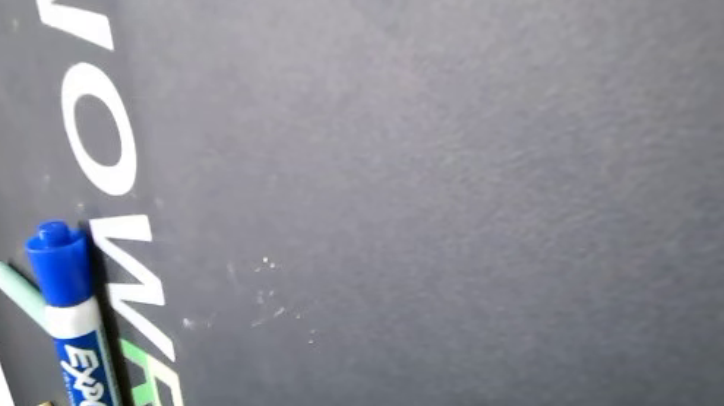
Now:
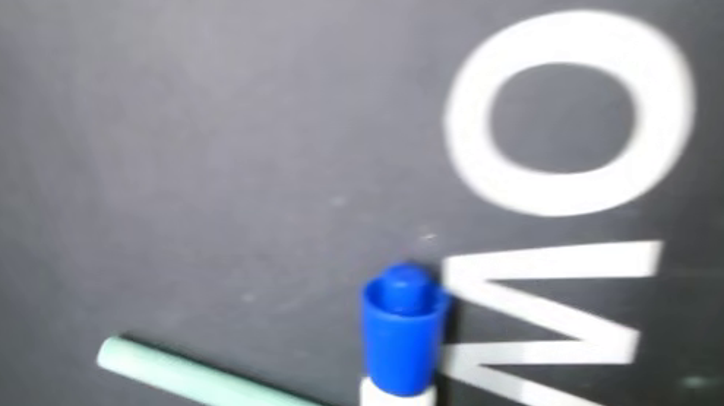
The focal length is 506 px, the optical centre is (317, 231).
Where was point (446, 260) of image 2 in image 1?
[90, 222]
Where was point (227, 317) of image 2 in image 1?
hidden
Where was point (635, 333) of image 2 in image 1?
[160, 282]
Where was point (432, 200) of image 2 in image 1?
[74, 180]
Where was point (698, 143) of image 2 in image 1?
[140, 150]
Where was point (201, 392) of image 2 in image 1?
[26, 301]
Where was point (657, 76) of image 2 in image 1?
[115, 106]
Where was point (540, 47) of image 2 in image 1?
[78, 87]
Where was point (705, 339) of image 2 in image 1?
[185, 290]
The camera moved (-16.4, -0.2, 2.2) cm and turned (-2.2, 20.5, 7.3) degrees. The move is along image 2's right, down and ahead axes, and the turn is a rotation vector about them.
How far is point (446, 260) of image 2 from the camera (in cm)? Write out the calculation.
Match in image 1: (90, 222)
Lens distortion: small
With the camera's turn undone = (90, 222) rotated by (2.2, -20.5, -7.3) degrees = (-183, 248)
Parallax in x = -183 - 446 = -629 px
Pixels from centre = -183 - 317 = -500 px
Depth = (focal length × move right - pixels from centre × move ahead) / parallax = (506 × (-16.4) - (-500) × 2.2) / (-629) = (-8298.4 - (-1100)) / (-629) = -7198.4 / (-629) = 11.4 cm
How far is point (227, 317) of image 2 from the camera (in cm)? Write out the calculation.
Match in image 1: hidden, so can't triangulate
Depth ≈ 14.3 cm
